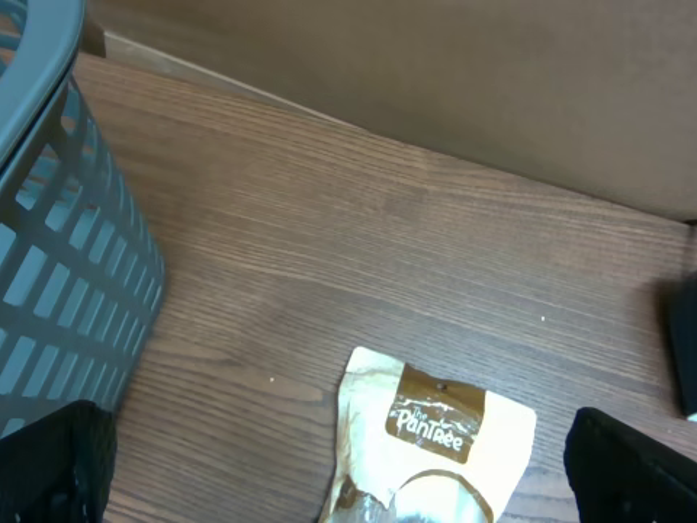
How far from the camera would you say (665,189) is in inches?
16.99

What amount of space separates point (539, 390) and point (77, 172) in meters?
0.367

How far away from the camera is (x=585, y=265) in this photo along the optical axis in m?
0.437

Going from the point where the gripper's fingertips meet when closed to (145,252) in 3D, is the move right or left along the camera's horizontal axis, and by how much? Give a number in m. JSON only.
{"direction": "left", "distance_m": 0.138}

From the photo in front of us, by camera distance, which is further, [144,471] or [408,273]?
[408,273]

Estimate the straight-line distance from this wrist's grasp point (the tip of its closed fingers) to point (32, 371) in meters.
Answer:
0.194

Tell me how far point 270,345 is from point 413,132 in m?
0.250

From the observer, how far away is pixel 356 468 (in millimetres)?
344

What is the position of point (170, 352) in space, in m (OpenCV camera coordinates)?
(-0.150, 0.077, 0.393)

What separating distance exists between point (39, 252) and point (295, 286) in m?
0.239

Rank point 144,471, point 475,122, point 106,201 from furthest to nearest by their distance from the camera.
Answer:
point 475,122
point 144,471
point 106,201

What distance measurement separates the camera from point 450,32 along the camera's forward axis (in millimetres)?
363

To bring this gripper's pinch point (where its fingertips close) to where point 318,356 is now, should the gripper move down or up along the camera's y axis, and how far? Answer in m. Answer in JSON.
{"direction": "down", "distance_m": 0.046}

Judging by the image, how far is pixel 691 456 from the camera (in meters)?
0.381

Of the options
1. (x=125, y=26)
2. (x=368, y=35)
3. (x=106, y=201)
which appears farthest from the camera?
(x=125, y=26)

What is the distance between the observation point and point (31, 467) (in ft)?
0.236

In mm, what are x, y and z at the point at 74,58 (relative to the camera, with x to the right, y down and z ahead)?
(-94, -70, 159)

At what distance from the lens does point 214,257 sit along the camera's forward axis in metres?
0.425

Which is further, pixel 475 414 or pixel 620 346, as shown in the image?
pixel 620 346

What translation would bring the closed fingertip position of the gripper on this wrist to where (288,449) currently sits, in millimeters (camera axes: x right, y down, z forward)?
(-44, 114, 275)

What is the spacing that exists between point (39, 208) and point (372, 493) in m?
0.277

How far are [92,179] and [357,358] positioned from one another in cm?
24.8

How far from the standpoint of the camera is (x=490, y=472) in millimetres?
357

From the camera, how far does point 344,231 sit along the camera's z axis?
44.0 centimetres

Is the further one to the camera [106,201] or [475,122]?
[475,122]

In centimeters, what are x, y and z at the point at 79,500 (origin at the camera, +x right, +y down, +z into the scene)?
(-5.0, 4.4, 8.5)

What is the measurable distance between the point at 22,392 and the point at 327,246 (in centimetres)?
26.7
